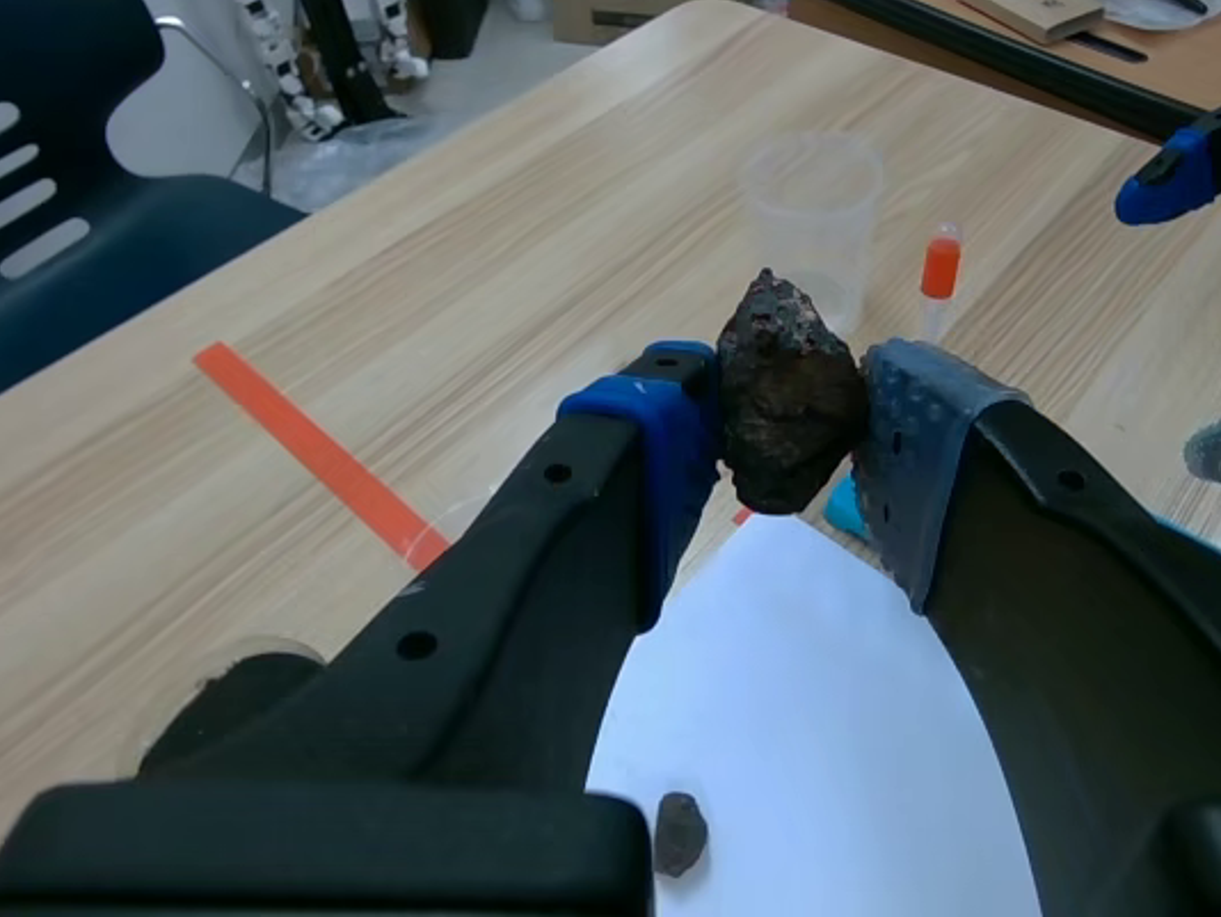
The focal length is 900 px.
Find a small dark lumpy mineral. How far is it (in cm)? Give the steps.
Pixel: (794, 392)
Edges: (720, 394), (864, 388)
Apparent span = √((864 - 720)² + (394 - 388)²) = 144 px
Actual span ≈ 2.2 cm
Distance = focal length · actual span / apparent span = 900 · 2.2 / 144 = 13.8 cm
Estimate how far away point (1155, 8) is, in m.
0.81
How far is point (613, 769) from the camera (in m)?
0.35
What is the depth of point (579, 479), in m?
0.10
